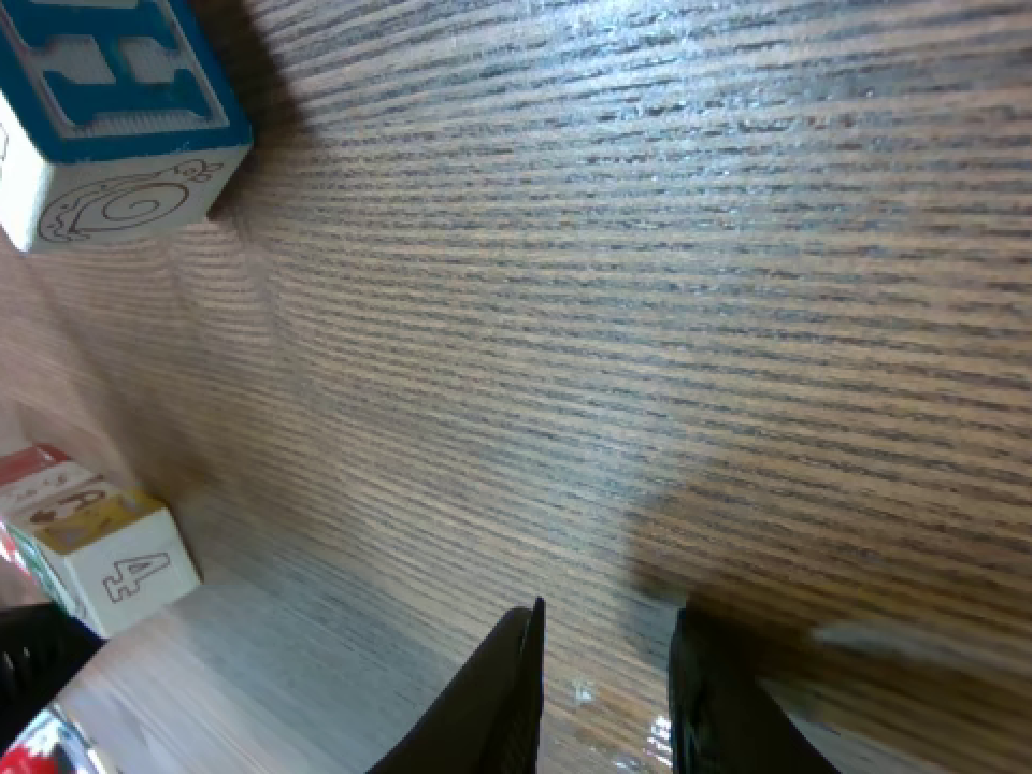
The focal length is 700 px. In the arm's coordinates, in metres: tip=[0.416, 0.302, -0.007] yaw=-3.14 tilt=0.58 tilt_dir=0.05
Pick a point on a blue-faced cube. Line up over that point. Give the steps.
Blue-faced cube: pixel (93, 121)
Spot straight below the gripper: (638, 607)
Offset right in the image: about -0.076 m
Offset up in the image: about 0.064 m
Image right, in the arm's axes = (cos(yaw), sin(yaw)) = (cos(-3.14), sin(-3.14)) = (-1.000, -0.002)
Image up, in the arm's axes = (-sin(yaw), cos(yaw)) = (0.002, -1.000)
Move = offset right * image right + offset up * image up = -0.076 * (-1.000, -0.002) + 0.064 * (0.002, -1.000) = (0.076, -0.064) m
Goal = tip + move = (0.416, 0.302) + (0.076, -0.064) = (0.492, 0.238) m
Length of the move = sqrt(0.076^2 + (-0.064)^2) = 0.099 m
Lined up before moving (within 0.02 m)? 0.099 >= 0.02, so no
